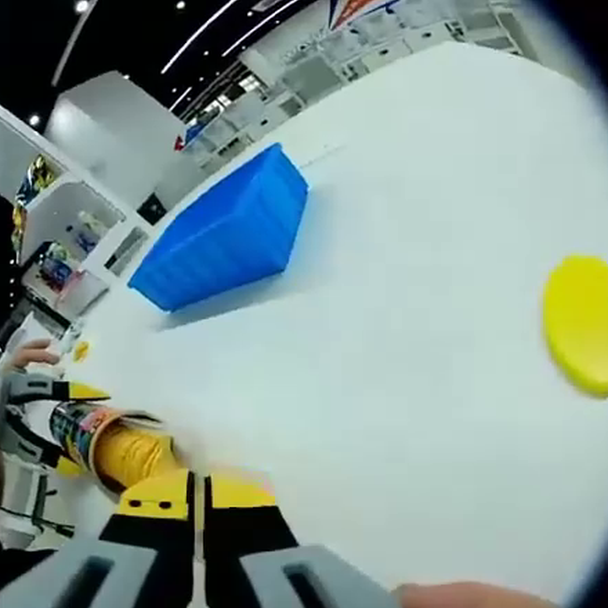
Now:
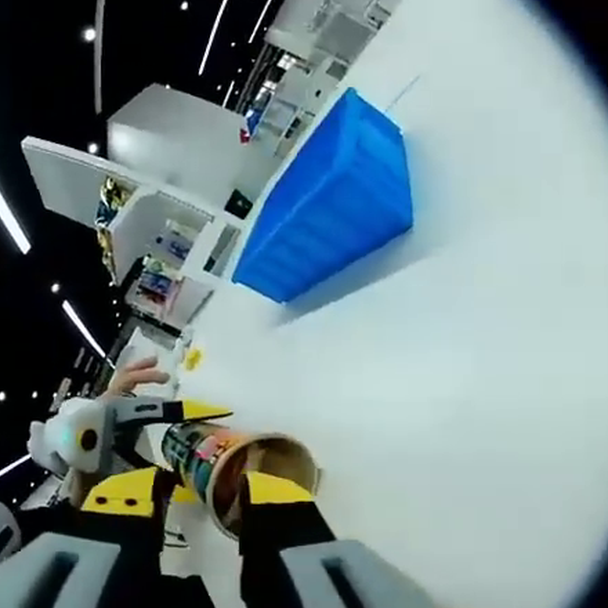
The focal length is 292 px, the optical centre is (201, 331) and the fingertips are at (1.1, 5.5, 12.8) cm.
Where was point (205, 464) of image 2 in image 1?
[86, 435]
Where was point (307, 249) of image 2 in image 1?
[196, 270]
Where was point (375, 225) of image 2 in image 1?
[252, 264]
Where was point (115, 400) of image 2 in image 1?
[10, 374]
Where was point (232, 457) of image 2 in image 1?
[106, 428]
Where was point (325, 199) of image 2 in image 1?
[218, 236]
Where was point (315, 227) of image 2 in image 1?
[206, 254]
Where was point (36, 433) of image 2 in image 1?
out of view
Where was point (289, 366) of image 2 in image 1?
[163, 365]
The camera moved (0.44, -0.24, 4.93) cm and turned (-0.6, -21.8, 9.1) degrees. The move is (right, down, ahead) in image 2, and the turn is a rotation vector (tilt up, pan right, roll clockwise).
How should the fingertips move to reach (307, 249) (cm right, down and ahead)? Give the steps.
In image 1: (196, 270)
Lens distortion: small
With the camera's turn undone = (196, 270) rotated by (0.6, 21.8, -9.1) degrees = (301, 255)
Parallax in x = 301 - 307 = -6 px, too small to triangulate
Depth ≈ 24.4 cm
Right of the camera ≈ 9.5 cm
Down from the camera ≈ -7.4 cm
From the fingertips = (right, down, depth) - fingertips = (9.5, -7.4, 24.4) - (1.1, 5.5, 12.8) = (8.4, -12.9, 11.6) cm
Between the fingers? no
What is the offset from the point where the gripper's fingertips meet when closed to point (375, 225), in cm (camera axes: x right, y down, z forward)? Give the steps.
In image 1: (252, 264)
Lens distortion: too large to triangulate
Depth ≈ 18.2 cm
Right of the camera ≈ 13.1 cm
Down from the camera ≈ -8.0 cm
From the fingertips = (right, down, depth) - fingertips = (13.1, -8.0, 18.2) - (1.1, 5.5, 12.8) = (12.0, -13.5, 5.4) cm
Between the fingers? no
